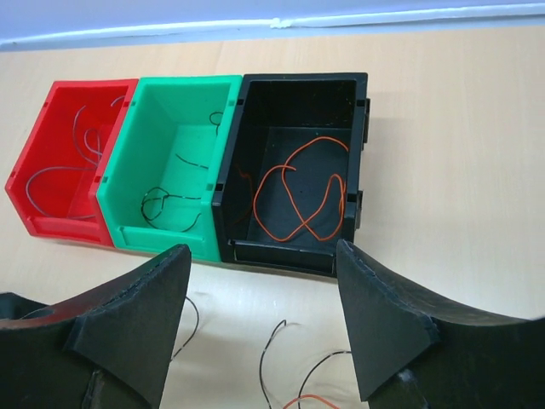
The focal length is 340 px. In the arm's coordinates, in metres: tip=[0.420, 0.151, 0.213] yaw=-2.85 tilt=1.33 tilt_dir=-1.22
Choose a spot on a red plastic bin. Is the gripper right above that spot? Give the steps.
Red plastic bin: at (61, 164)
Where the gripper would land: (316, 312)
Error right in the image ≈ -0.289 m
Error up in the image ≈ 0.175 m
Image right, in the arm's axes = (cos(yaw), sin(yaw)) = (cos(-2.85), sin(-2.85)) = (-0.958, -0.287)
Image up, in the arm's axes = (-sin(yaw), cos(yaw)) = (0.287, -0.958)
Move = error right × image right + error up × image up = -0.289 × (-0.958, -0.287) + 0.175 × (0.287, -0.958) = (0.327, -0.085) m
Target = tip + move = (0.420, 0.151) + (0.327, -0.085) = (0.747, 0.066) m
Distance to move = √(0.327² + (-0.085)²) = 0.338 m
Lined up (within 0.02 m)? 0.338 ≥ 0.02, so no
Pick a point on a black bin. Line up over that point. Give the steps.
Black bin: at (284, 112)
Where the gripper would land: (316, 312)
Error right in the image ≈ -0.016 m
Error up in the image ≈ 0.203 m
Image right, in the arm's axes = (cos(yaw), sin(yaw)) = (cos(-2.85), sin(-2.85)) = (-0.958, -0.287)
Image up, in the arm's axes = (-sin(yaw), cos(yaw)) = (0.287, -0.958)
Move = error right × image right + error up × image up = -0.016 × (-0.958, -0.287) + 0.203 × (0.287, -0.958) = (0.074, -0.190) m
Target = tip + move = (0.420, 0.151) + (0.074, -0.190) = (0.494, -0.039) m
Distance to move = √(0.074² + (-0.190)²) = 0.204 m
Lined up before moving (within 0.02 m)? 0.204 ≥ 0.02, so no
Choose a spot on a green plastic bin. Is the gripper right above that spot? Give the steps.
Green plastic bin: at (157, 185)
Where the gripper would land: (316, 312)
Error right in the image ≈ -0.174 m
Error up in the image ≈ 0.147 m
Image right, in the arm's axes = (cos(yaw), sin(yaw)) = (cos(-2.85), sin(-2.85)) = (-0.958, -0.287)
Image up, in the arm's axes = (-sin(yaw), cos(yaw)) = (0.287, -0.958)
Move = error right × image right + error up × image up = -0.174 × (-0.958, -0.287) + 0.147 × (0.287, -0.958) = (0.209, -0.091) m
Target = tip + move = (0.420, 0.151) + (0.209, -0.091) = (0.629, 0.060) m
Distance to move = √(0.209² + (-0.091)²) = 0.228 m
Lined up (within 0.02 m)? 0.228 ≥ 0.02, so no
